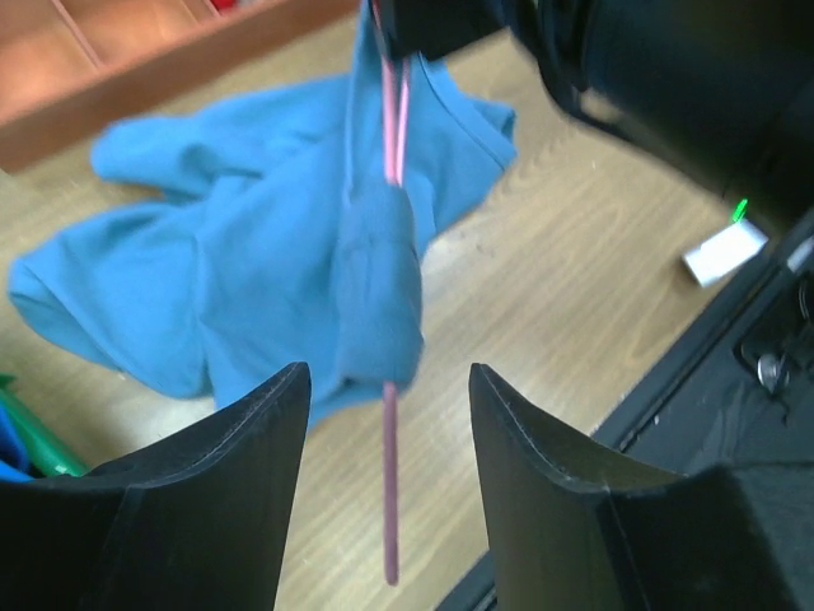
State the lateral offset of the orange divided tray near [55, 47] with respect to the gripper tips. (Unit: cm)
Should be 25.1 centimeters left.
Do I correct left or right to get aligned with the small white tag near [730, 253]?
Right, I think.
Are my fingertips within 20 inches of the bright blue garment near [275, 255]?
Yes.
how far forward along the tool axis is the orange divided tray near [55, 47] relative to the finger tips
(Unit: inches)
11.6 inches ahead.
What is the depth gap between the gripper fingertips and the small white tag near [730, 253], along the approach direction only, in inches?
8.8 inches from the fingertips.
